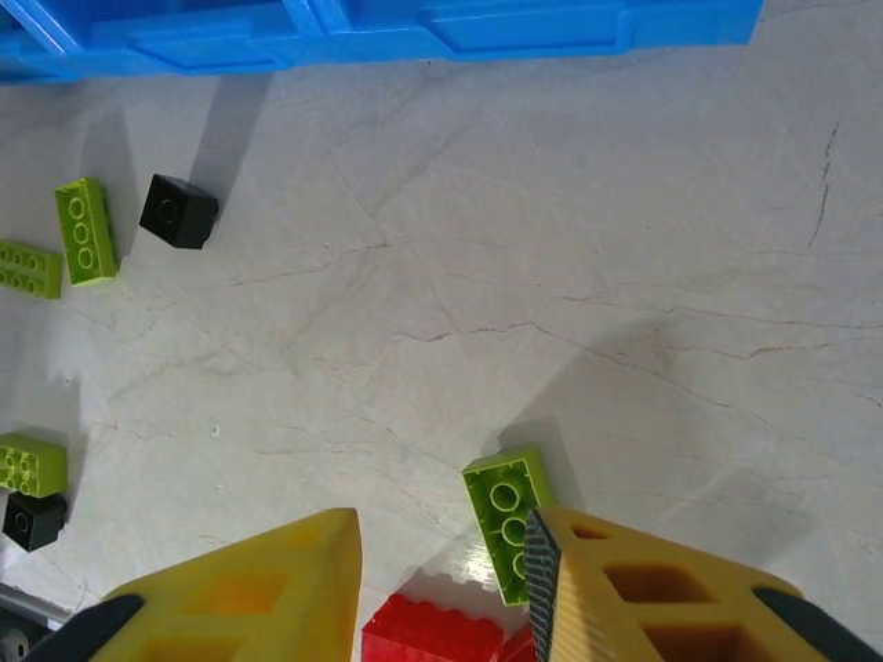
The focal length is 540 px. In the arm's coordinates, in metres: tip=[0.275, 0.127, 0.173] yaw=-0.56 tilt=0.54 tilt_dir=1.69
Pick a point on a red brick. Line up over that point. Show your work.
Red brick: at (435, 635)
Where the gripper would land: (571, 392)
Offset right in the picture ≈ -0.062 m
Offset up in the picture ≈ -0.119 m
Picture right, in the arm's axes = (cos(yaw), sin(yaw)) = (cos(-0.56), sin(-0.56)) = (0.847, -0.531)
Picture up, in the arm's axes = (-sin(yaw), cos(yaw)) = (0.531, 0.847)
Move = offset right × picture right + offset up × picture up = -0.062 × (0.847, -0.531) + (-0.119) × (0.531, 0.847) = (-0.116, -0.068) m
New position = tip + move = (0.275, 0.127) + (-0.116, -0.068) = (0.159, 0.059) m
Length of the move = √((-0.116)² + (-0.068)²) = 0.134 m
Lined up before the move (within 0.02 m)? 0.134 ≥ 0.02, so no
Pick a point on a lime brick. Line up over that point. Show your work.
Lime brick: at (507, 513)
Where the gripper would land: (571, 392)
Offset right in the picture ≈ -0.026 m
Offset up in the picture ≈ -0.054 m
Picture right, in the arm's axes = (cos(yaw), sin(yaw)) = (cos(-0.56), sin(-0.56)) = (0.847, -0.531)
Picture up, in the arm's axes = (-sin(yaw), cos(yaw)) = (0.531, 0.847)
Move = offset right × picture right + offset up × picture up = -0.026 × (0.847, -0.531) + (-0.054) × (0.531, 0.847) = (-0.051, -0.032) m
New position = tip + move = (0.275, 0.127) + (-0.051, -0.032) = (0.224, 0.095) m
Length of the move = √((-0.051)² + (-0.032)²) = 0.060 m
Lined up before the move (within 0.02 m)? 0.060 ≥ 0.02, so no
